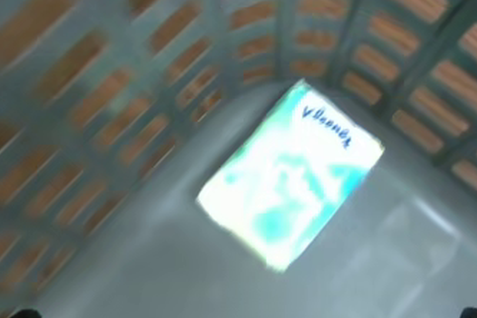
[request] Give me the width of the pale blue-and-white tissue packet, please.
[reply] 0.052 m
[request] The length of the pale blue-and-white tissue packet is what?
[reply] 0.076 m
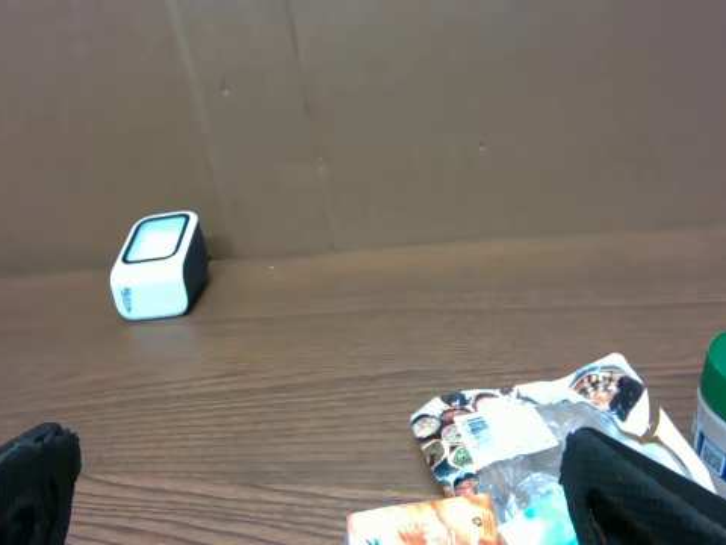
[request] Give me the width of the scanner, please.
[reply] 0.116 m
